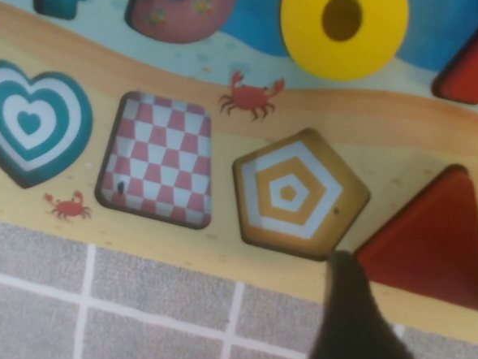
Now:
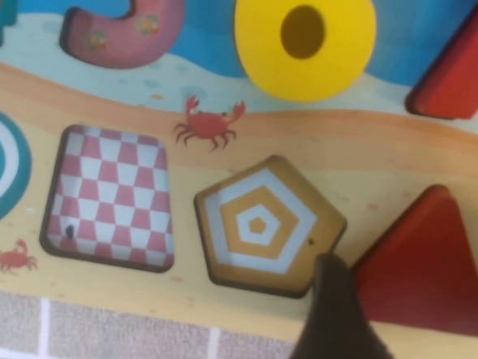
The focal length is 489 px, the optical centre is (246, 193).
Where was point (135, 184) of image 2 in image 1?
[181, 149]
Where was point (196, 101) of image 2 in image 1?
[241, 75]
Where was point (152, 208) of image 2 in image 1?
[194, 171]
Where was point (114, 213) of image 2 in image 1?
[160, 173]
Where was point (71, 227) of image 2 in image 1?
[122, 184]
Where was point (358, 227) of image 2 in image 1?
[380, 200]
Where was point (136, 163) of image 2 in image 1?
[183, 129]
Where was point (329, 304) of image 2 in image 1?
on the gripper
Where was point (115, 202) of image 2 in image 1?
[162, 164]
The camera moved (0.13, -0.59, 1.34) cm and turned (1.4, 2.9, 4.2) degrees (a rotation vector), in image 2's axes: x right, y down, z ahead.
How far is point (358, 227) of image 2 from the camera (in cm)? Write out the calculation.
In image 1: (380, 200)
Lens distortion: small
Corrected for the turn = (380, 200) rotated by (-1.4, -2.9, -4.2) degrees = (354, 203)
Shift in y = 203 - 227 = -24 px
Pixels from centre = 203 - 193 = 10 px
Depth = (focal length · move down - pixels from centre · move ahead) / shift = (489 · (-0.59) - 10 · 1.34) / (-24) = (-288.51 - 13.4) / (-24) = -301.91 / (-24) = 12.6 cm
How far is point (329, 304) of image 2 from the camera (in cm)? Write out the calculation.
In image 1: it moves with the camera, so can't triangulate
Estimated depth ≈ 8.8 cm
